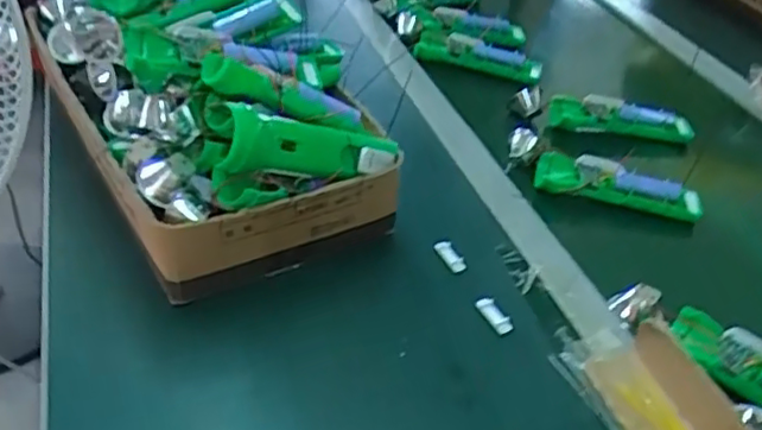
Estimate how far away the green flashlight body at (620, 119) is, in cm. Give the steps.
Edges: (547, 109), (690, 124)
True size: about 17.2 cm
Size in pixels = sqrt((690 - 547)^2 + (124 - 109)^2) = 144 px
Focal length: about 740 px
Distance = focal length * true size / size in pixels = 740 * 17.2 / 144 = 88.4 cm
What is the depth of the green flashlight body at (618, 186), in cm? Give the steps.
Edges: (535, 166), (700, 201)
True size: about 17.3 cm
Size in pixels = sqrt((700 - 535)^2 + (201 - 166)^2) = 169 px
Distance = focal length * true size / size in pixels = 740 * 17.3 / 169 = 75.8 cm
